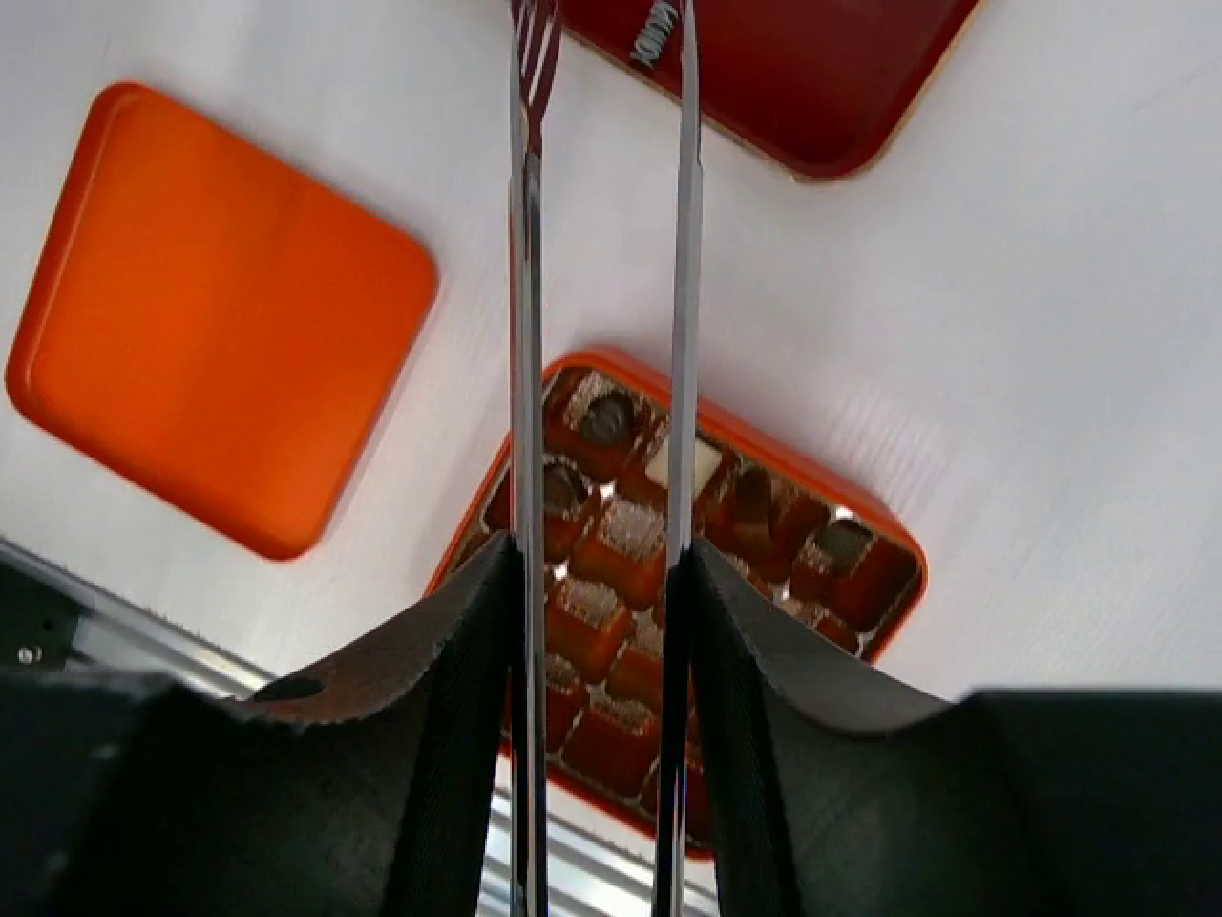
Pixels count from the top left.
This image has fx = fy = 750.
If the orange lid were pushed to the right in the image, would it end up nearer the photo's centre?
Yes

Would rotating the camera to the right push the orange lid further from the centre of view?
Yes

